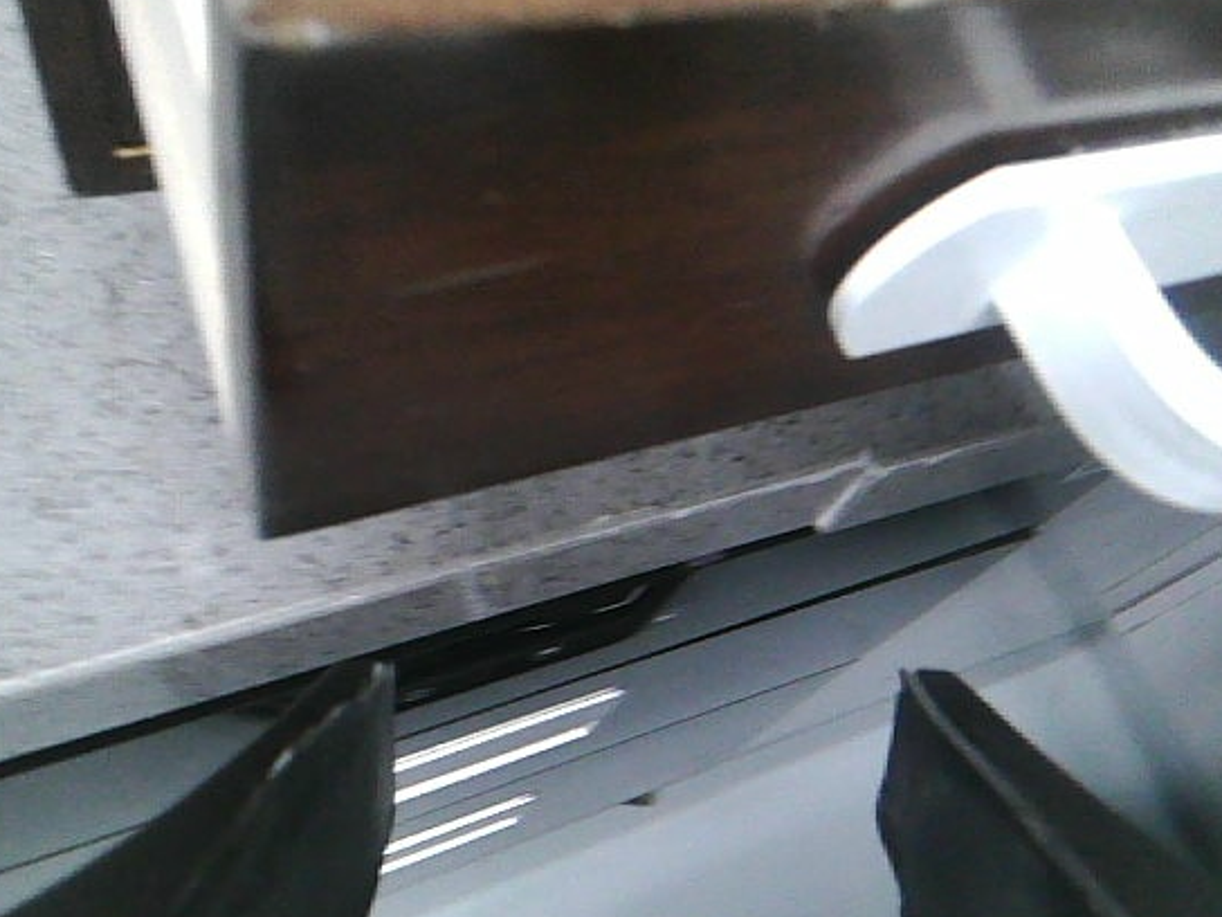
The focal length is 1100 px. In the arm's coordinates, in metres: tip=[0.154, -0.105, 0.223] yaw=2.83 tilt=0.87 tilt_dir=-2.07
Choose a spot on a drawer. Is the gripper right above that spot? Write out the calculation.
Drawer: at (587, 250)
Going straight down, the gripper lands at: (489, 874)
Gap right in the image ≈ -0.018 m, after correcting for the viewing angle (in raw pixels, the point is right of the landing spot)
Gap up in the image ≈ 0.027 m
Image right, in the arm's axes = (cos(yaw), sin(yaw)) = (cos(2.83), sin(2.83)) = (-0.952, 0.307)
Image up, in the arm's axes = (-sin(yaw), cos(yaw)) = (-0.307, -0.952)
Move = gap right × image right + gap up × image up = -0.018 × (-0.952, 0.307) + 0.027 × (-0.307, -0.952) = (0.009, -0.031) m
Goal = tip + move = (0.154, -0.105) + (0.009, -0.031) = (0.163, -0.136) m
Distance to move = √(0.009² + (-0.031)²) = 0.032 m
Lined up (within 0.02 m)? 0.032 ≥ 0.02, so no
